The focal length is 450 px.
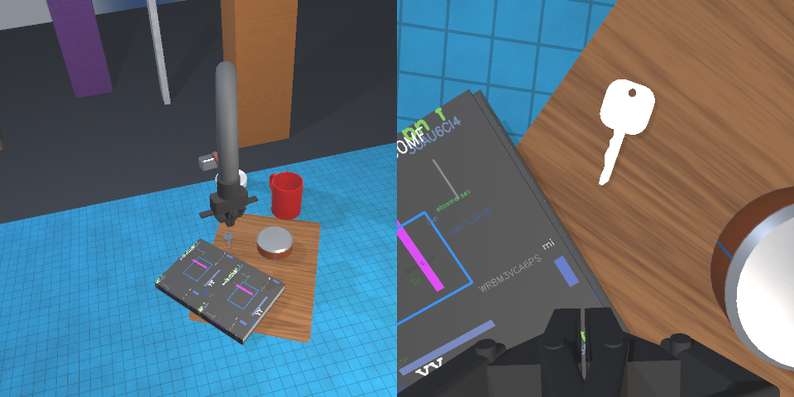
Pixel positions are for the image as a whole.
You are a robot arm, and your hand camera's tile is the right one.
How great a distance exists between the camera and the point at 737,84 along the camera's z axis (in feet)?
0.717

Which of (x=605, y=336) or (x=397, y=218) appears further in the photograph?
(x=397, y=218)

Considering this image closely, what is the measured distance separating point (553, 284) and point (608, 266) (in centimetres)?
3.4

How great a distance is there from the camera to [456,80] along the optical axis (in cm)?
21.8

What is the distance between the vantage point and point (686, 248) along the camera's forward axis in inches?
9.31

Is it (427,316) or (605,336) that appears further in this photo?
(427,316)

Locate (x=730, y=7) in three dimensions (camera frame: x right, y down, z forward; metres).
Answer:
(0.062, -0.088, 0.211)

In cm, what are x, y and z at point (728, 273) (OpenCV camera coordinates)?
(6.0, 3.4, 20.7)

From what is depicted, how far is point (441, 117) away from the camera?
20.0cm

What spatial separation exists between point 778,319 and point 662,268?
0.198ft

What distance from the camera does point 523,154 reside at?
0.740ft

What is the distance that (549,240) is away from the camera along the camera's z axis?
21.3cm

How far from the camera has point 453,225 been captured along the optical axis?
0.693 feet

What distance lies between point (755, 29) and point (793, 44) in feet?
0.063

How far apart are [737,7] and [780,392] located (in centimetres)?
20.5

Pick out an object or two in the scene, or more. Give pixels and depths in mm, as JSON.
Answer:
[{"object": "book", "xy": [440, 253], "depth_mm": 214}, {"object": "can", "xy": [789, 278], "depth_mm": 203}, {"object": "key", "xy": [624, 117], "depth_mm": 218}]

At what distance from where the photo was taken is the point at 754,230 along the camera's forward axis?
202 mm
